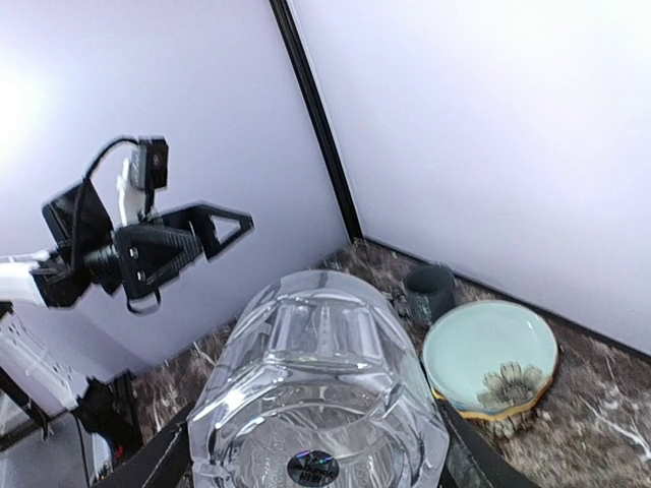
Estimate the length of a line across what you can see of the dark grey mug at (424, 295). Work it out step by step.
Real size ≈ 8.1 cm
Edges: (407, 300), (453, 289)
Apparent size = √((453 − 407)² + (300 − 289)²) = 47 px
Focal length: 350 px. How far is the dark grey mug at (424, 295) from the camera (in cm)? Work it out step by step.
Distance = focal length × real size / apparent size = 350 × 8.1 / 47 = 60.3 cm
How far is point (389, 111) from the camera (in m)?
0.657
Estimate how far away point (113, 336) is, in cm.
70.7
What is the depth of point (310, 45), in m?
0.729
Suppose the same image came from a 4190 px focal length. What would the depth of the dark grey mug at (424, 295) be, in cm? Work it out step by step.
Distance = focal length × real size / apparent size = 4190 × 8.1 / 47 = 722.1 cm
